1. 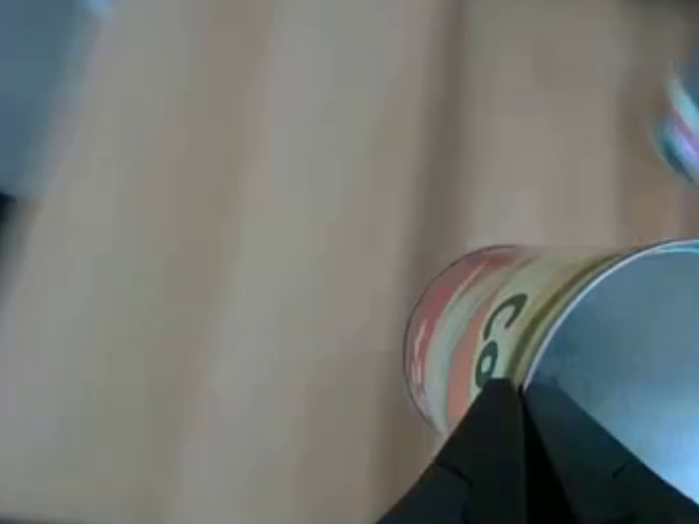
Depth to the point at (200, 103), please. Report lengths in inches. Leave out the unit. 14.7
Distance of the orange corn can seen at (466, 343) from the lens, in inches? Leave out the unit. 5.1
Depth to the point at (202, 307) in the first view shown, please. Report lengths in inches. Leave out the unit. 13.0
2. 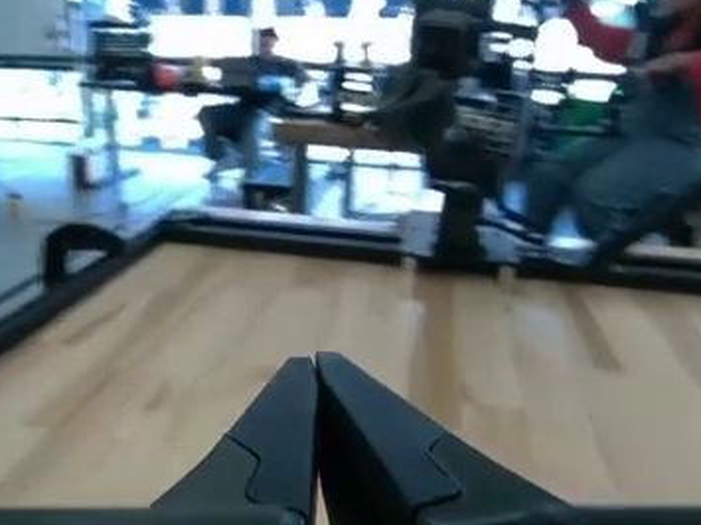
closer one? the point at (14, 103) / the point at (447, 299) point at (447, 299)
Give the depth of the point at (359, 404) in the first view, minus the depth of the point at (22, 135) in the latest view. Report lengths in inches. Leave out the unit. -153.4
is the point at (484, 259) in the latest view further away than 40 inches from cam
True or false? False.
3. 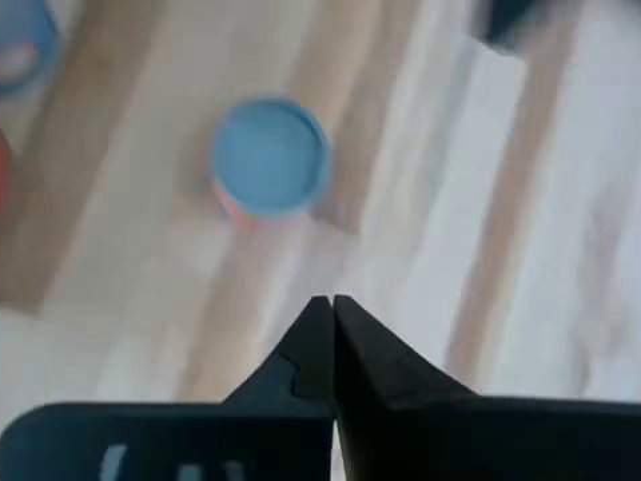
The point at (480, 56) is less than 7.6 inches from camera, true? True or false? False.
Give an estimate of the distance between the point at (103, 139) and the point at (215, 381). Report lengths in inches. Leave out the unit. 6.4
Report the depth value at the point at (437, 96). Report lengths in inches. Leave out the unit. 12.8
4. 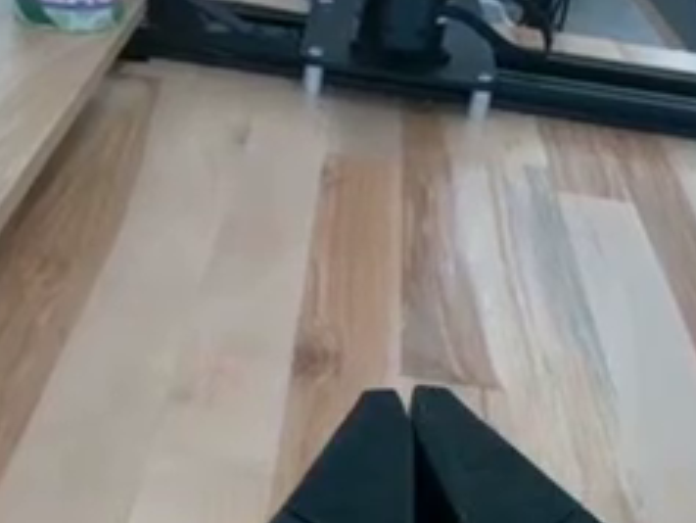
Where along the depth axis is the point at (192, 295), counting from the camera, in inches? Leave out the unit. 15.9
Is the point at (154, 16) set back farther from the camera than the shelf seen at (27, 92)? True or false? True.
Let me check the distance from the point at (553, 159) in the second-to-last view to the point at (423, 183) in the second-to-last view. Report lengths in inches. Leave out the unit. 4.7
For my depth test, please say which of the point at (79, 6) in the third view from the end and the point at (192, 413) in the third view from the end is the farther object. point at (79, 6) in the third view from the end
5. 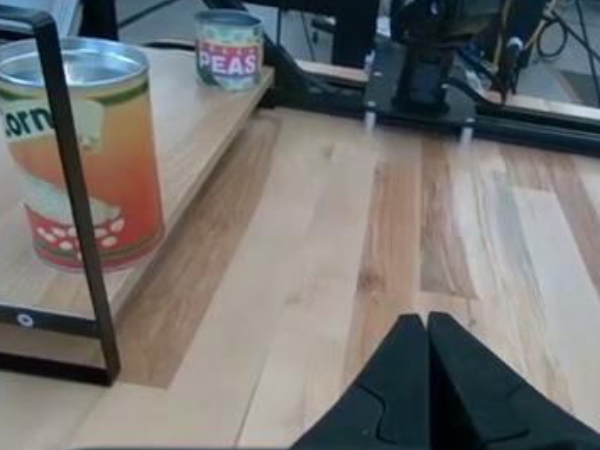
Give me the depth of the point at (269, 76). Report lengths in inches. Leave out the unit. 22.5
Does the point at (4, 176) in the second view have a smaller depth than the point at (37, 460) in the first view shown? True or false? False.
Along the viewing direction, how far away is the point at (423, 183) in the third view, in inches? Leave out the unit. 12.6
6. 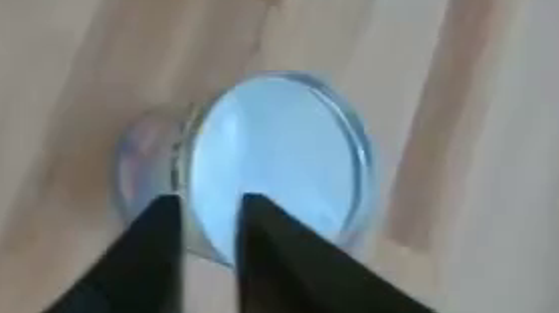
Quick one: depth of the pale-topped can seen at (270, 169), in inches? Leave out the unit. 8.5
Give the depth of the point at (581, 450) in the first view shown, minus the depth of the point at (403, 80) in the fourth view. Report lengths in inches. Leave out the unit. -21.0
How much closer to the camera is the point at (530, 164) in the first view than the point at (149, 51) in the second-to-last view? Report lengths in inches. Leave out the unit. 7.9
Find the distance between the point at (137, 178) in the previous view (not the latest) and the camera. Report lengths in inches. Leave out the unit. 11.1
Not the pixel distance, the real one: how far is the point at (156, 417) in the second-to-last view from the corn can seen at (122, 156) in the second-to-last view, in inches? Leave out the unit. 5.0
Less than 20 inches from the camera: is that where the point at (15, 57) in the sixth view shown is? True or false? True.
